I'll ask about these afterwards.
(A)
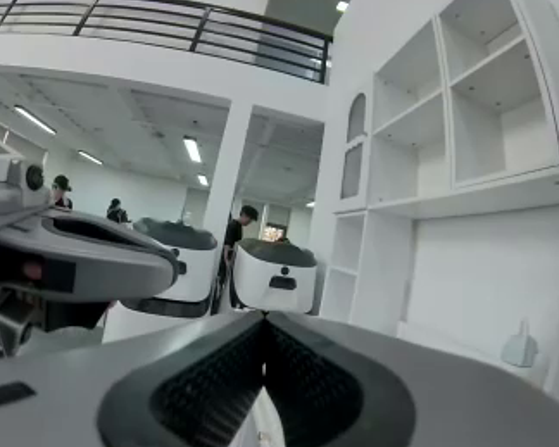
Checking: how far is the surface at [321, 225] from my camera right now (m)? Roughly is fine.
2.2 m.
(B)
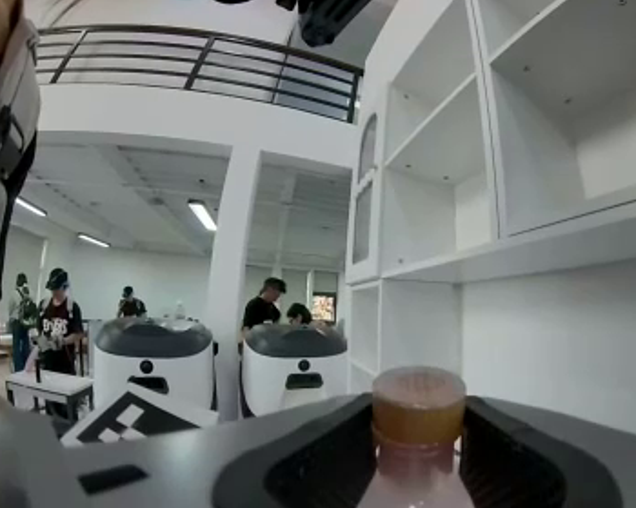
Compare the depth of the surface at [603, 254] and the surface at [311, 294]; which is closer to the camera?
The surface at [603, 254].
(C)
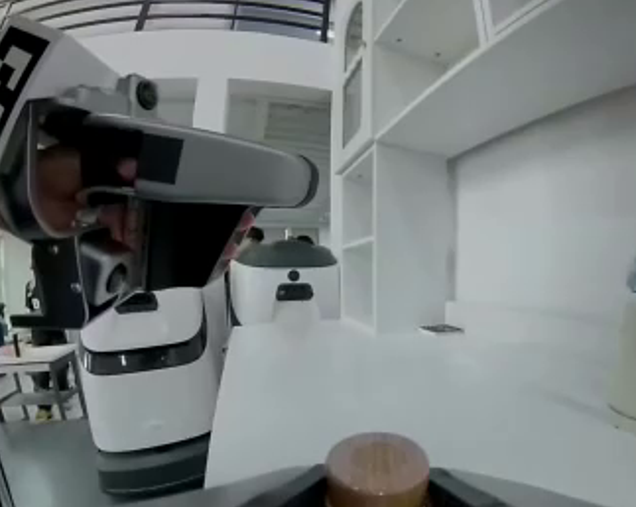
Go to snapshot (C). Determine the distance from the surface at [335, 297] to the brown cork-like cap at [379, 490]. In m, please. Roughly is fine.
1.4 m.
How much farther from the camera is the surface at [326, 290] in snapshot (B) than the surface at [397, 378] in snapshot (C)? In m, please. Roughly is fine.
5.6 m.
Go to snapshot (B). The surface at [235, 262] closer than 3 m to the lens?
Yes.
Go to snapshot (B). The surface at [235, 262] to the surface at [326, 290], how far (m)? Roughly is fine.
4.1 m.
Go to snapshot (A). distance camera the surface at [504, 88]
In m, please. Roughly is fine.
0.6 m.
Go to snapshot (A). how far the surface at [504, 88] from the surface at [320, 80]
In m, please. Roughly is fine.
2.7 m.
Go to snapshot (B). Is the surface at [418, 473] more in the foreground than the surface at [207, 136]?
Yes.
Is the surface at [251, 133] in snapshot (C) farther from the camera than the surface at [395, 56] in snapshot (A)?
Yes.
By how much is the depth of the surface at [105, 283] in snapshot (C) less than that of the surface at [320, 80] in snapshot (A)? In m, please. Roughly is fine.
2.7 m.
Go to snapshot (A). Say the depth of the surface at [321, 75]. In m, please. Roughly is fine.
2.8 m.
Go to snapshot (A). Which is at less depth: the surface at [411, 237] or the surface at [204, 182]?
The surface at [411, 237].
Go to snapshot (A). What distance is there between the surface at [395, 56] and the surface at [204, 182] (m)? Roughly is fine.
5.0 m.
